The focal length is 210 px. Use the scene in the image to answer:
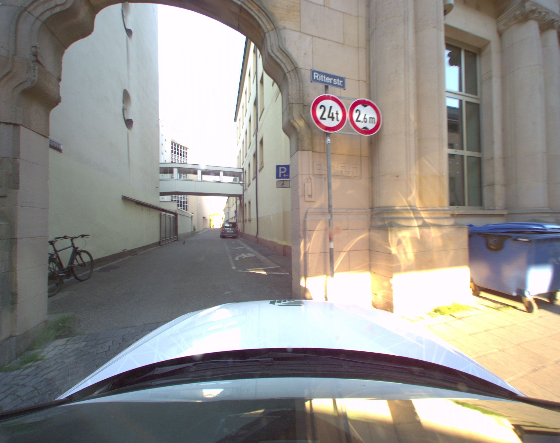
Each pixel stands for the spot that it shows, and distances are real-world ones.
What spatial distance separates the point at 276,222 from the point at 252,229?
7.80 m

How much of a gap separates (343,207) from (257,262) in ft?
13.8

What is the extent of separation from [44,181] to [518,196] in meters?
8.37

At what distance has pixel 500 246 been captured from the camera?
137 inches

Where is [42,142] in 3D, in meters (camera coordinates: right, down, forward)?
(-3.00, -0.96, 2.61)

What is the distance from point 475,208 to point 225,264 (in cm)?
676

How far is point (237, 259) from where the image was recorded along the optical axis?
24.3 feet

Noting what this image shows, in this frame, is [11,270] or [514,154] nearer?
[11,270]

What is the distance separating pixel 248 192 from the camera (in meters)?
18.5

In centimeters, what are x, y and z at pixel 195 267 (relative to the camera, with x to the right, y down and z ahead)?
(-257, 136, 611)

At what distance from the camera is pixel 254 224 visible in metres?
15.9

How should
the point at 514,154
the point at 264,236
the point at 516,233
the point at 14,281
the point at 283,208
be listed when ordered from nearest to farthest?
the point at 14,281 < the point at 516,233 < the point at 514,154 < the point at 283,208 < the point at 264,236

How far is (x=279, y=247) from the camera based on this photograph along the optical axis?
349 inches

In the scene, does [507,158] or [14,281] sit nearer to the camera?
[14,281]

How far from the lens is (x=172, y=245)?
12701 millimetres

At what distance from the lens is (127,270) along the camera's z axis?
225 inches

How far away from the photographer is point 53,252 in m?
2.76

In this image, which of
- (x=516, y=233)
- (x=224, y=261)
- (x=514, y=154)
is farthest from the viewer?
(x=224, y=261)

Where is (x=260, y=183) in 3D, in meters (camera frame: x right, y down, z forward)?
(-1.52, -2.33, 13.37)

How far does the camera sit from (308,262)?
3.29 metres

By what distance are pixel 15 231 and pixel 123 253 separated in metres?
6.52

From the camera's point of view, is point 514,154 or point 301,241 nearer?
point 301,241

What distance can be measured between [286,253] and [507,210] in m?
6.13
